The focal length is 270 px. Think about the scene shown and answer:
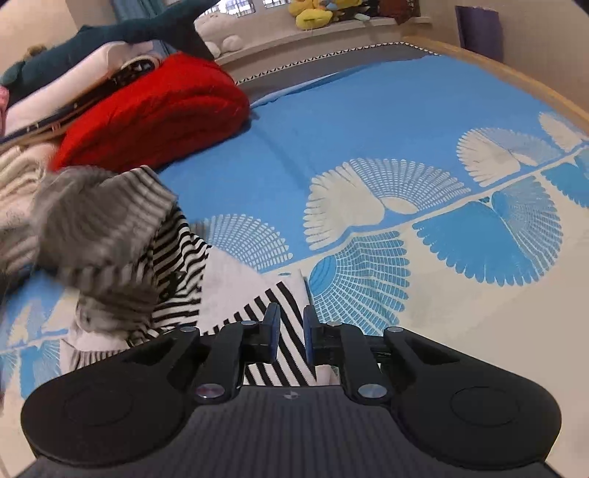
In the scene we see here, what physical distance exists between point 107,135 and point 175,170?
0.685 feet

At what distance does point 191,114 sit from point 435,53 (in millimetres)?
940

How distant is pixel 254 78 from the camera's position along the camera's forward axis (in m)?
0.979

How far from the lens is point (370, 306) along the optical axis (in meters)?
0.296

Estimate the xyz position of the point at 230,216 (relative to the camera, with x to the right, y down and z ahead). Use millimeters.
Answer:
(-108, -53, 466)

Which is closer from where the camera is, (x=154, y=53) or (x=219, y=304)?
(x=219, y=304)

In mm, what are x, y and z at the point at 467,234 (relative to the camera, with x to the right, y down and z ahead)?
(230, -16, 313)

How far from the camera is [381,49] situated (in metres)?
0.905

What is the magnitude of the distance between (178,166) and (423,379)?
722 millimetres

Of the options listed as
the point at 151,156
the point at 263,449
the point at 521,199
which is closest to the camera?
the point at 263,449

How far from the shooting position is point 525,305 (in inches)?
9.07

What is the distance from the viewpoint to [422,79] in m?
0.636

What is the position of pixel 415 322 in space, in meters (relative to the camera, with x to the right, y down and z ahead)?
(0.131, 0.081, 0.267)

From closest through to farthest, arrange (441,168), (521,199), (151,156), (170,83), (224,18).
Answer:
1. (521,199)
2. (441,168)
3. (170,83)
4. (151,156)
5. (224,18)

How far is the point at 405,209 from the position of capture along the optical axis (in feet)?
1.209

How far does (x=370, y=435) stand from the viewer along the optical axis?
0.140 feet

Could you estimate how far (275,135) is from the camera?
1.970 feet

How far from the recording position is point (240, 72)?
96.7 cm

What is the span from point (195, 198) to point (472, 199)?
0.506m

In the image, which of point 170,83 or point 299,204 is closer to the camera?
point 299,204

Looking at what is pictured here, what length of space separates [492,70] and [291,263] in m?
0.908

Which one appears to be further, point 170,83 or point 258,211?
point 170,83

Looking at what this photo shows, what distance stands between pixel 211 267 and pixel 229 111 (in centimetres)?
43.6
